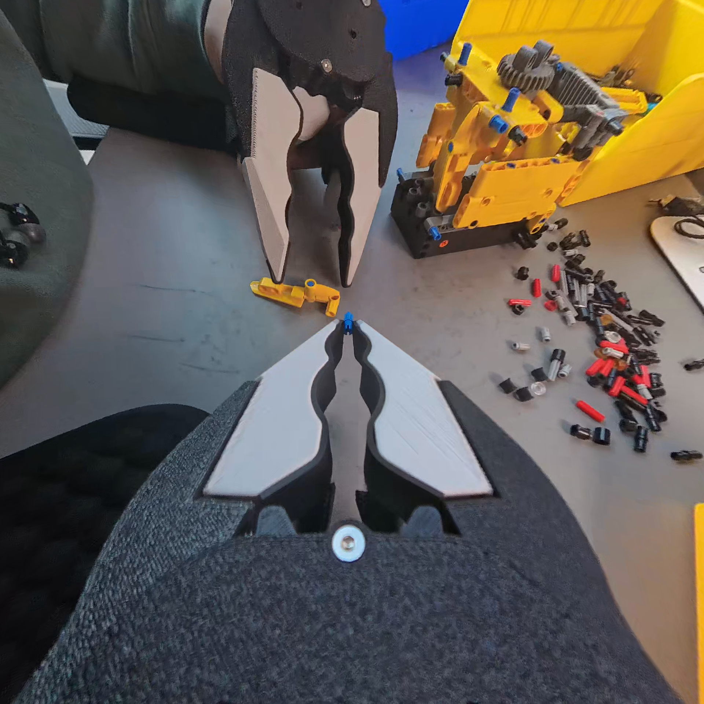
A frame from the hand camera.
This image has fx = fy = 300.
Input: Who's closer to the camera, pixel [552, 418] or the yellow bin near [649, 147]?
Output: pixel [552, 418]
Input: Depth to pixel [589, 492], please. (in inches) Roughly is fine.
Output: 6 inches
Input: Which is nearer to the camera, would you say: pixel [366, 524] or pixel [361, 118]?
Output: pixel [366, 524]
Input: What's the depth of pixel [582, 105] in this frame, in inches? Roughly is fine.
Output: 6 inches
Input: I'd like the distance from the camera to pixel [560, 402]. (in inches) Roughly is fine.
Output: 7 inches
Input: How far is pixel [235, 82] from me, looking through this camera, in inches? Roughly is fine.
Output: 6 inches
